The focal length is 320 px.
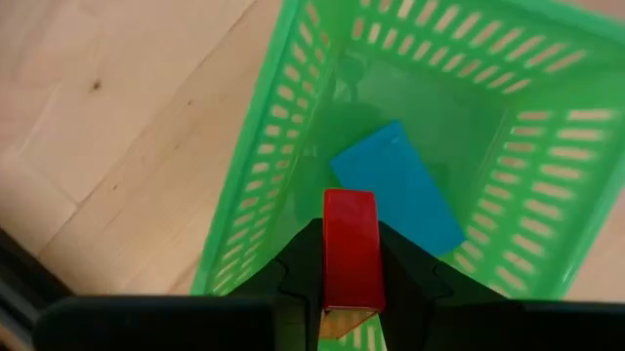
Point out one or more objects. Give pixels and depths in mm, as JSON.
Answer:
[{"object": "small red block", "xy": [349, 248], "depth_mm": 85}, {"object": "green basket", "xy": [292, 146], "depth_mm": 143}]

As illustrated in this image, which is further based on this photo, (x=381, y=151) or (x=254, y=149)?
(x=381, y=151)

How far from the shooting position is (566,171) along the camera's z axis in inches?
4.29

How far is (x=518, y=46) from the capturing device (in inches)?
4.19

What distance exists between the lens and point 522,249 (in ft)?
0.381

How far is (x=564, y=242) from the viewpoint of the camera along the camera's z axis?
102 mm

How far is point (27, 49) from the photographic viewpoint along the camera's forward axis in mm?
156

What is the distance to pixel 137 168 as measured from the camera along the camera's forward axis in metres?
0.161

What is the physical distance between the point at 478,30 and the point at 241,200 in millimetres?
100

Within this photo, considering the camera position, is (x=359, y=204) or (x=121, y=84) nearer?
(x=359, y=204)

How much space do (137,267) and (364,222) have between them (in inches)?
5.53

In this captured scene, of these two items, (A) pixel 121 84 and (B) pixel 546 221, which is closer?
(B) pixel 546 221

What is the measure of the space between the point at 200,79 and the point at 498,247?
15.3 cm

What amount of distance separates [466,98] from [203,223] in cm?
14.2

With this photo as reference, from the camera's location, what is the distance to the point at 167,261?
16.7 cm

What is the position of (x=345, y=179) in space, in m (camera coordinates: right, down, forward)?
(0.013, 0.001, 0.139)

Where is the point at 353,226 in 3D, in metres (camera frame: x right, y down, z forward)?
(0.010, 0.013, 0.088)

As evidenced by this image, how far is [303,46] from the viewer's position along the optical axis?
0.363ft
